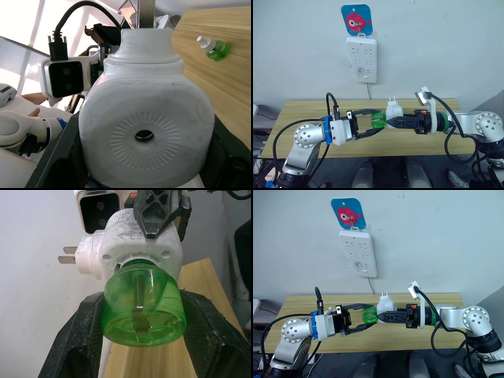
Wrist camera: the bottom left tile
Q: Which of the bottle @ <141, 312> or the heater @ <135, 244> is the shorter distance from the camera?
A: the bottle
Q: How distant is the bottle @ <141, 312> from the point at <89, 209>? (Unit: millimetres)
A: Just about 123 mm.
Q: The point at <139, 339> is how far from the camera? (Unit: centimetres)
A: The point at <139, 339> sits about 9.1 cm away.
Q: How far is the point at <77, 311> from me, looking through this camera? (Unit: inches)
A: Around 2.9 in.
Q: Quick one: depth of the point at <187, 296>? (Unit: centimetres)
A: Around 8.4 cm.
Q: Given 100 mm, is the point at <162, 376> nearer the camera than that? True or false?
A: False.
